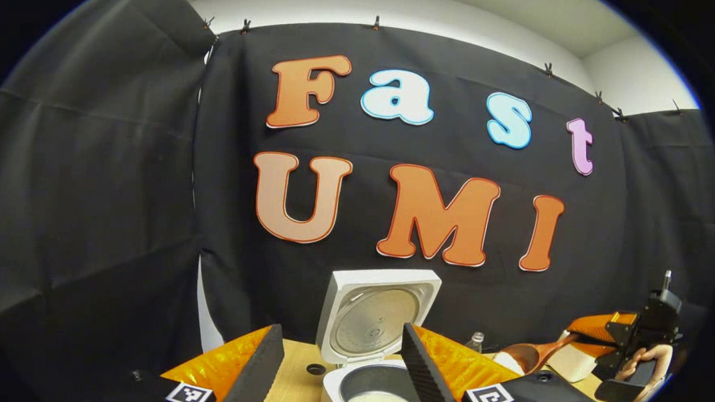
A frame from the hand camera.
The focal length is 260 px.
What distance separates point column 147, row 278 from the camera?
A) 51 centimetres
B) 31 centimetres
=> A
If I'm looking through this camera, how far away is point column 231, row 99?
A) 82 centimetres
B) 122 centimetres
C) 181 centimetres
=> A
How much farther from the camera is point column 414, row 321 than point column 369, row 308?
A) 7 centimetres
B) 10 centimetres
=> A
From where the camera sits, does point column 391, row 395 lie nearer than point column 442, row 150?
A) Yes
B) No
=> A
